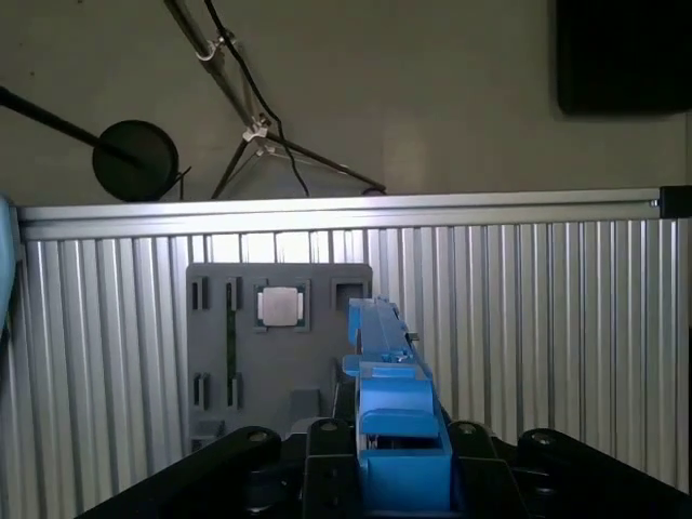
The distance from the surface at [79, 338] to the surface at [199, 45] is 14.7in.
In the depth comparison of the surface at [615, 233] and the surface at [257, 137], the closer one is the surface at [615, 233].
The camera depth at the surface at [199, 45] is 20.3in.
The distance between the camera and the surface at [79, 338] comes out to 18.5in.
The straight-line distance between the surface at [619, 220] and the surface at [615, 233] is 0.6in.
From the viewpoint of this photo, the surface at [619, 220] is 20.1in away.
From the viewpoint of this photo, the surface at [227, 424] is 18.8in away.
